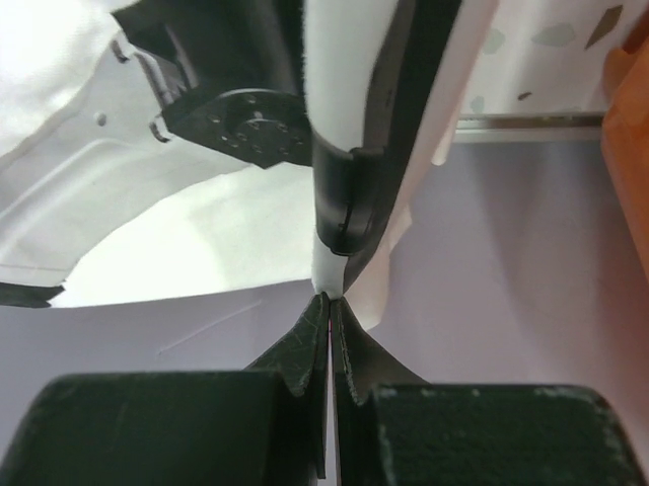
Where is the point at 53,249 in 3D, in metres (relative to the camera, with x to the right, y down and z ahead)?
(-0.095, 0.000, 0.135)

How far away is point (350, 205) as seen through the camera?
88 mm

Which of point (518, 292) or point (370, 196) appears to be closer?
point (370, 196)

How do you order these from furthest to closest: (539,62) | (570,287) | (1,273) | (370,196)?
1. (570,287)
2. (539,62)
3. (1,273)
4. (370,196)

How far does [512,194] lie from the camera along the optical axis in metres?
0.236

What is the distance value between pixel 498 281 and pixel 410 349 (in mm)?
61

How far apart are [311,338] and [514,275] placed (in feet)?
0.521

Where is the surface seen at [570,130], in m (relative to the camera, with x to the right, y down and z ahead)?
(0.128, -0.064, 0.213)

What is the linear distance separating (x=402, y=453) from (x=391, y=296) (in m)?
0.187

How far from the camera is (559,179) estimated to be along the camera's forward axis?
0.234 m

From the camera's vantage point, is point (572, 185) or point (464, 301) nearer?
point (464, 301)

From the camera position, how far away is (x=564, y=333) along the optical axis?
0.644 ft

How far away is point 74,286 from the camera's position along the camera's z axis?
0.144 metres

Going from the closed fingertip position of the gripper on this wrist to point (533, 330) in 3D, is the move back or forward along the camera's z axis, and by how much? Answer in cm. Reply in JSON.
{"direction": "forward", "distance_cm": 4.9}

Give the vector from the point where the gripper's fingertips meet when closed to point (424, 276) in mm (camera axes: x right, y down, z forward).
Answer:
(52, -3, 69)

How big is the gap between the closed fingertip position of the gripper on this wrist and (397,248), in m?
0.090

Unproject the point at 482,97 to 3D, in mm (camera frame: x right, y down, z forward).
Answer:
(75, -76, 198)

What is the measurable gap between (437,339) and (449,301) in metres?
0.022

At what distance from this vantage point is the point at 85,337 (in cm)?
22.0

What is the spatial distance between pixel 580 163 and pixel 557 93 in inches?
2.17

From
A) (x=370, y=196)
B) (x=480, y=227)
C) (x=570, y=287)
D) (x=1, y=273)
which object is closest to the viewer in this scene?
(x=370, y=196)

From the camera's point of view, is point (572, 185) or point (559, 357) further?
point (572, 185)

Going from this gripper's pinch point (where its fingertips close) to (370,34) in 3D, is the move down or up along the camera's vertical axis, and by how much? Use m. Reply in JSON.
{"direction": "up", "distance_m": 0.049}

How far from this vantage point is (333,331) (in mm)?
101

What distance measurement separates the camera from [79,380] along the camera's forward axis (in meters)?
0.033

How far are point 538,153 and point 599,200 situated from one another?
0.045 metres

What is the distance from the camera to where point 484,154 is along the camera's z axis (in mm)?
232
